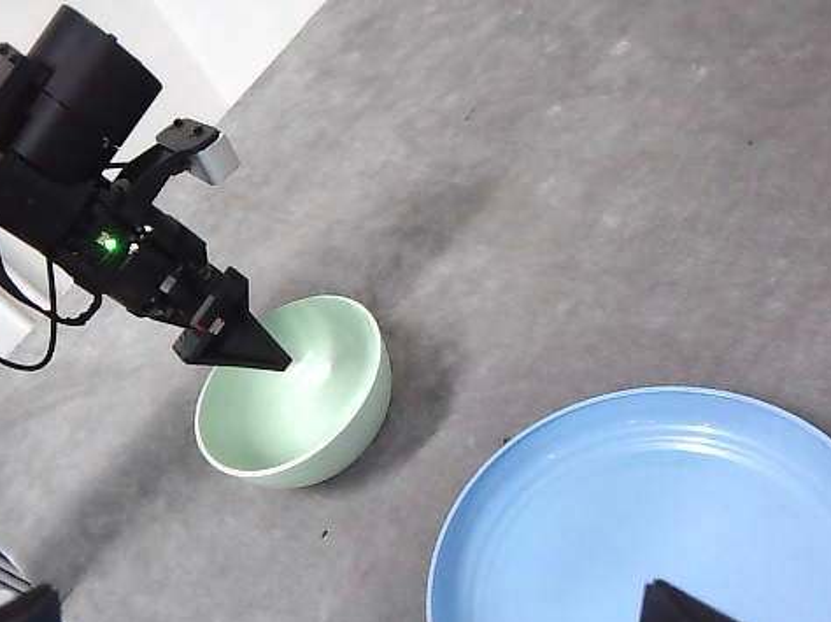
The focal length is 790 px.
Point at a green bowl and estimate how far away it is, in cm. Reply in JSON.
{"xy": [291, 428], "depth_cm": 53.3}
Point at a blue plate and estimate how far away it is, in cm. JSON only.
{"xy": [700, 489], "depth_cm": 36.8}
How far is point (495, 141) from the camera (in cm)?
59.3
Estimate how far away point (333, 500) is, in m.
0.48
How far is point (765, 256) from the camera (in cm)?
42.4
